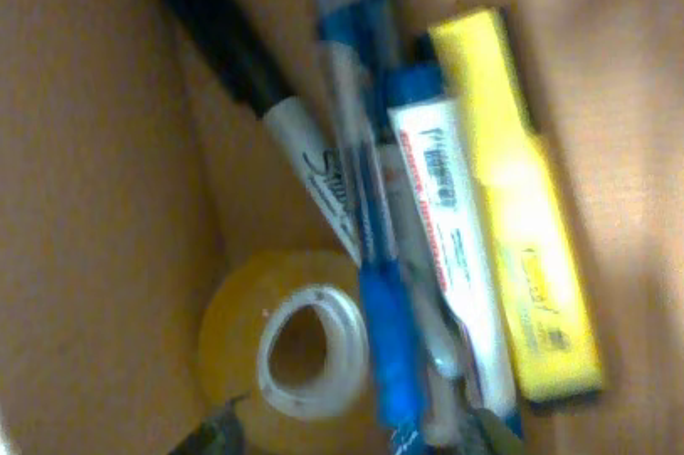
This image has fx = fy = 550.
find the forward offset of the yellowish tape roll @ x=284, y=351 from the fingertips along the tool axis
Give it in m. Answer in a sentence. Only counting the approach direction, the yellowish tape roll @ x=284, y=351 is forward of the fingertip plane by 0.051 meters.
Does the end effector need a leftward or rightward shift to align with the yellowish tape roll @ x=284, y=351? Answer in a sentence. From the hand's current position, the yellowish tape roll @ x=284, y=351 is to the left.
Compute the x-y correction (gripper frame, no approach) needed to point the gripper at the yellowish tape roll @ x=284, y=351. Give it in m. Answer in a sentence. To line the gripper up with the yellowish tape roll @ x=284, y=351 in its own frame, it should move 0.019 meters to the left and 0.021 meters down.
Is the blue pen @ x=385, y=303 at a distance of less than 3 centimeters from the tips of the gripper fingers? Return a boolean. False
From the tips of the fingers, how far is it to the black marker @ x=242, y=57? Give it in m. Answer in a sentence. The distance from the fingertips to the black marker @ x=242, y=57 is 0.102 meters.
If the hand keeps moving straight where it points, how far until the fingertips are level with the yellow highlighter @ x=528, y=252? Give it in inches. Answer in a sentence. For the fingertips to be even with the yellow highlighter @ x=528, y=252, the arm must advance 2.5 inches.
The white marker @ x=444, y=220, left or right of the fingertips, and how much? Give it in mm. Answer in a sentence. The lateral shift required before the jaws line up with the white marker @ x=444, y=220 is 22 millimeters to the right.
